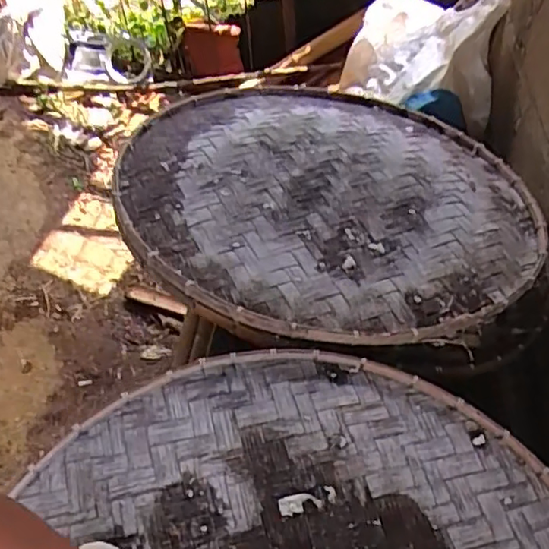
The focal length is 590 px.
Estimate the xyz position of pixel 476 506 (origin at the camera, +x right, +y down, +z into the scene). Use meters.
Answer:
(0.233, 0.267, 0.672)

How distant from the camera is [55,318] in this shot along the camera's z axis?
1.466 metres

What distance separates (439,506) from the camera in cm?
66.7

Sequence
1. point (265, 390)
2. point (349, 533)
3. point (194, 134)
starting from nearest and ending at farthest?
point (349, 533), point (265, 390), point (194, 134)

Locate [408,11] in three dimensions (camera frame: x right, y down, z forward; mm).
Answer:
(335, -660, 1500)

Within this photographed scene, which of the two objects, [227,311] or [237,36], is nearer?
[227,311]

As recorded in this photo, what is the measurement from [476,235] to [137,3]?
1.513m

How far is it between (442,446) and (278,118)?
68.0 cm

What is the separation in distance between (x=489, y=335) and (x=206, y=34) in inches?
55.40

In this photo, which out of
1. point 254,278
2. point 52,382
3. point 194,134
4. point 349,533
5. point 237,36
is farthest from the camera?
point 237,36

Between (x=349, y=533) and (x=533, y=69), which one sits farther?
(x=533, y=69)

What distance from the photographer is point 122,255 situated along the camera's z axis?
1.608 meters

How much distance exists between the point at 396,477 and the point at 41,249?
4.019 feet

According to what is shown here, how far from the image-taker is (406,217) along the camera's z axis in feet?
3.064

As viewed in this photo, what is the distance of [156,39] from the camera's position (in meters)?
1.905

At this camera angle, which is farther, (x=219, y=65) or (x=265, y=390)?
(x=219, y=65)

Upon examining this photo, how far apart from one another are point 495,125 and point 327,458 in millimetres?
979

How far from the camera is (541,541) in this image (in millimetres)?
658

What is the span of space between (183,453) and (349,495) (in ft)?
0.643

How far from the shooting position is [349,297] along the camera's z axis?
81.8cm

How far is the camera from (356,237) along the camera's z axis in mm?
896

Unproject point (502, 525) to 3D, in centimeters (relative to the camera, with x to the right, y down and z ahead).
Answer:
(25.8, 28.5, 66.2)

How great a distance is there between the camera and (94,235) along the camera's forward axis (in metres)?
1.627
